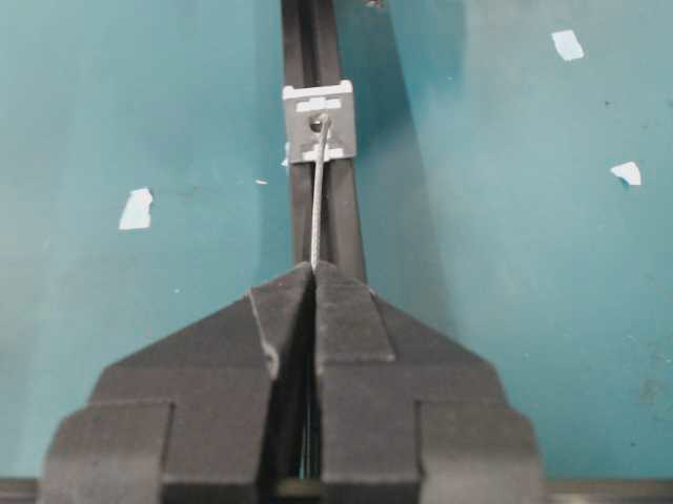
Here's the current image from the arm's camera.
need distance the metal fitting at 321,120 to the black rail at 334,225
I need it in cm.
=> 3.0
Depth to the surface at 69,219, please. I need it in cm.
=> 24.8
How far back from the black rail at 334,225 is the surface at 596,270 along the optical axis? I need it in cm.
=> 2.9
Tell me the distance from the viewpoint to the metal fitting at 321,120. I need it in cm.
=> 19.4
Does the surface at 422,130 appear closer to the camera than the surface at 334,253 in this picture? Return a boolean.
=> False
